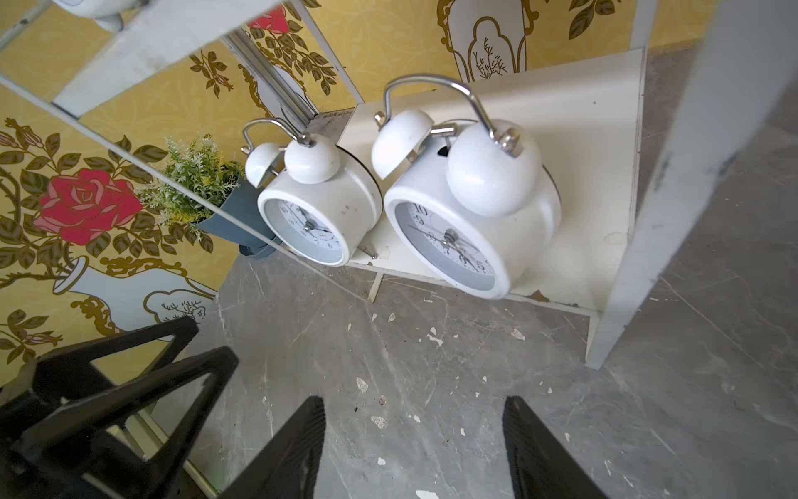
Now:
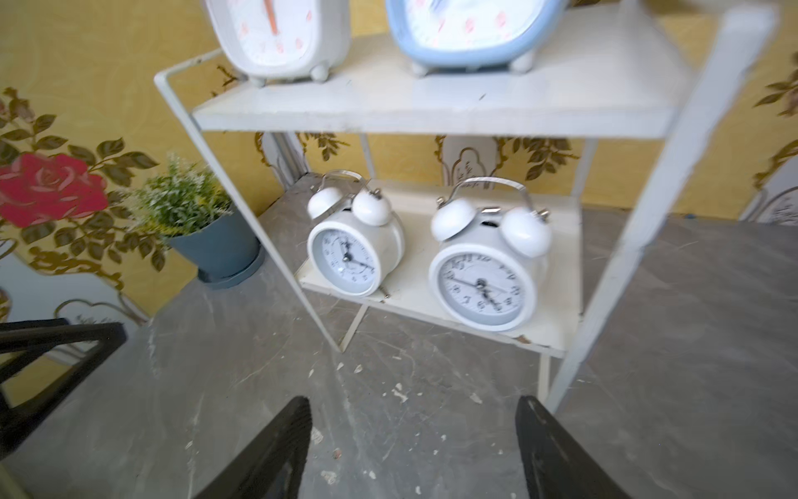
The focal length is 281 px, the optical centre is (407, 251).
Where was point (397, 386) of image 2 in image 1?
[431, 330]
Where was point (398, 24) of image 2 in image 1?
out of view
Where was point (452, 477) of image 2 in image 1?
[497, 418]
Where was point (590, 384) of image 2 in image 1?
[669, 302]
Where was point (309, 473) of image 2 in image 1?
[361, 419]
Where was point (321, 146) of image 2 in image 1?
[317, 79]
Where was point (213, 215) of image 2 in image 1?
[225, 191]
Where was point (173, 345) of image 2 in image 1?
[236, 316]
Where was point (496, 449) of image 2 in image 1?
[544, 388]
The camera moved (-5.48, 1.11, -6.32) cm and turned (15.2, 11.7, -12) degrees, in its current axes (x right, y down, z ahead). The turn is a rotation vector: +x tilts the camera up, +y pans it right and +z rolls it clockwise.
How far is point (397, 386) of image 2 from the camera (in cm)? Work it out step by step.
Match in image 1: (431, 330)
Lens distortion: small, but non-square pixels can throw off triangulation
Depth ≈ 38.5 cm
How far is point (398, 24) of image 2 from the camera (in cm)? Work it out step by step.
Match in image 1: out of view, so can't triangulate
Depth ≈ 15.0 cm
